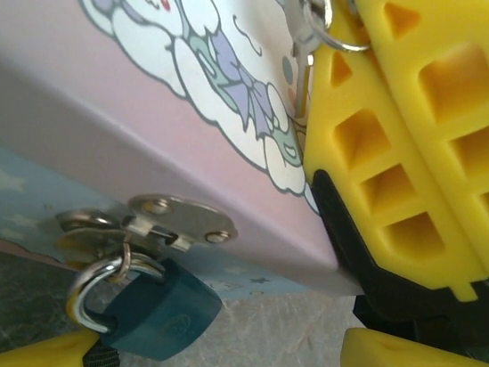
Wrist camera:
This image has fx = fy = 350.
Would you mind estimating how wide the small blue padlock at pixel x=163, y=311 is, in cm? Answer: ~2.4 cm.
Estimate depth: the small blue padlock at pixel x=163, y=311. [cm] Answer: ~8.1 cm.
